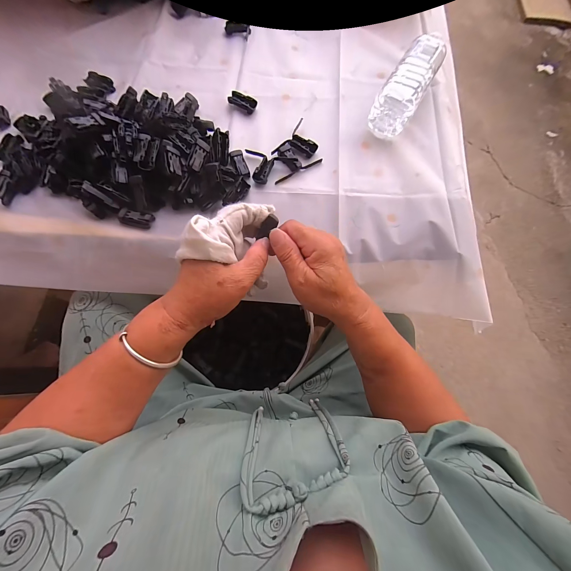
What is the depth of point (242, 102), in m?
0.416
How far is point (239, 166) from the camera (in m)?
0.378
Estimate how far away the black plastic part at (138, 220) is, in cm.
35.0
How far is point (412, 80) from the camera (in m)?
0.381
